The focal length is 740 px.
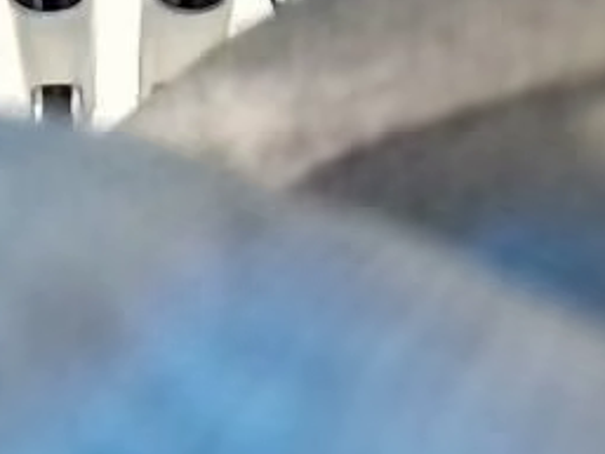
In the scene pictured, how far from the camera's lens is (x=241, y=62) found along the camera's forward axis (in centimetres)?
9.7

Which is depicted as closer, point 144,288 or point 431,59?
point 144,288

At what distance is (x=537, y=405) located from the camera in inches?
2.73

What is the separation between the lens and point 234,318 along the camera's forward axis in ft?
0.22

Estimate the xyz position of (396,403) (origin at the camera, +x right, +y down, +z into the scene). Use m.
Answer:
(0.008, 0.015, 0.067)

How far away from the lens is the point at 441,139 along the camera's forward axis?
9.5cm

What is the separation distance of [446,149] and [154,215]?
3.9cm

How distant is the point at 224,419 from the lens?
6.2 centimetres

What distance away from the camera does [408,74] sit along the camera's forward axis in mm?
98

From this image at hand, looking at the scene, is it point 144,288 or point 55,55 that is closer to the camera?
point 144,288

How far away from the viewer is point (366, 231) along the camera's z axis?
8.0 cm

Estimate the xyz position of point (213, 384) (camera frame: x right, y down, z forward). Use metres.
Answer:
(-0.007, 0.014, 0.064)

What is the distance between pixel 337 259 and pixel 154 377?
21mm

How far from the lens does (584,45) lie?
4.04 inches

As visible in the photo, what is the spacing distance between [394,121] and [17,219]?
48 millimetres

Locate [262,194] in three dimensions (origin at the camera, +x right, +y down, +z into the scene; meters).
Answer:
(-0.004, -0.003, 0.075)

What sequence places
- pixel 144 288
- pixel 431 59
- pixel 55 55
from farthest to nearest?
pixel 55 55 > pixel 431 59 > pixel 144 288

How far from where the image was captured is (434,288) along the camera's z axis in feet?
0.24

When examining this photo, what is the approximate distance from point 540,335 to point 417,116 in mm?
33

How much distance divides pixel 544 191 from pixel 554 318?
1.9cm

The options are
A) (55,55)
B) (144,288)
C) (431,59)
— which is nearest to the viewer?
(144,288)
